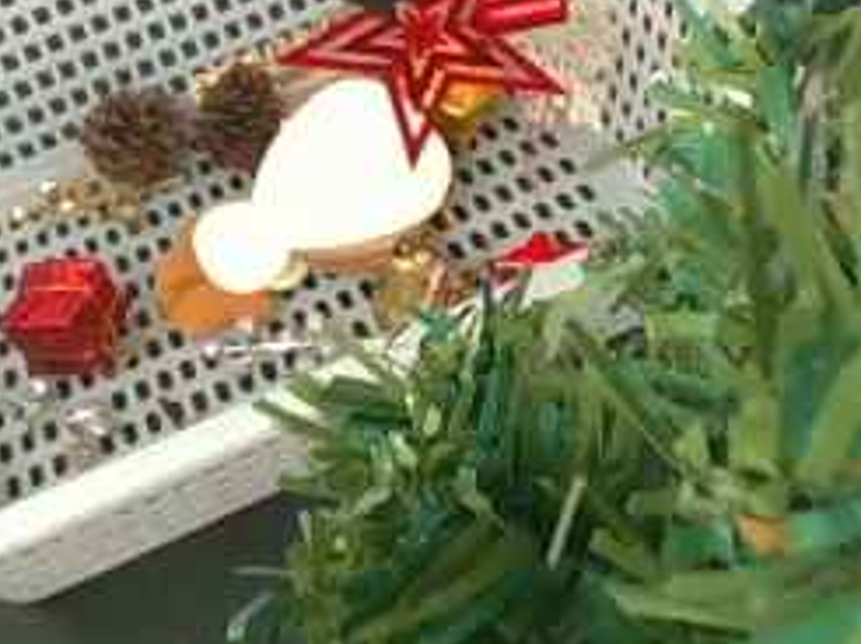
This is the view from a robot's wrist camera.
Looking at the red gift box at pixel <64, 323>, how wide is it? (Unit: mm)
42 mm

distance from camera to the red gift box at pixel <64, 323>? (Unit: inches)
20.5 in

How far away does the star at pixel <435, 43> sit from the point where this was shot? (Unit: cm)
42.7 cm

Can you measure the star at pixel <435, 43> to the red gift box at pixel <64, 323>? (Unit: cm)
19.0 cm

